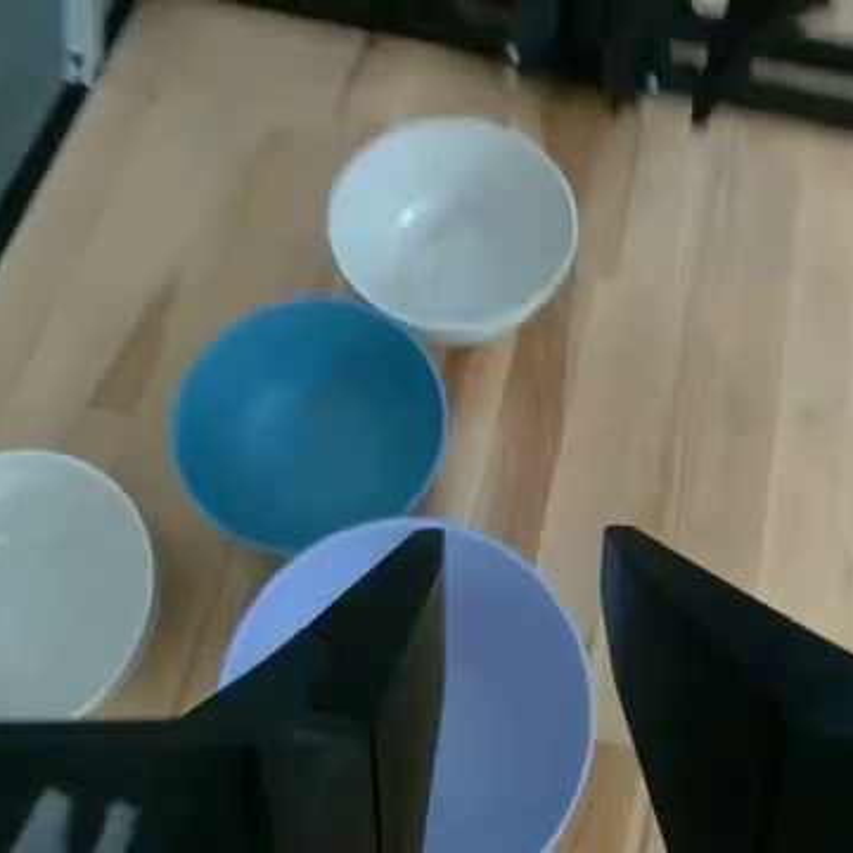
Which side would I find the blue bowl near (311, 401) on relative to my fingers, left or right? Answer: left
Across and up/down, how far is the white bowl near (1, 600) from where the TCP is pointing, in centimetres? Digits only. Count right and down as positive. Answer: (-25.9, 17.8)
How much reach is still needed along the approach axis to get level with the blue bowl near (311, 401), in centimetres? Digits only. Answer: 35.9
How much farther forward along the tool axis is the white bowl near (1, 600) than the fingertips, in centimetres? Digits only. Answer: 25.8
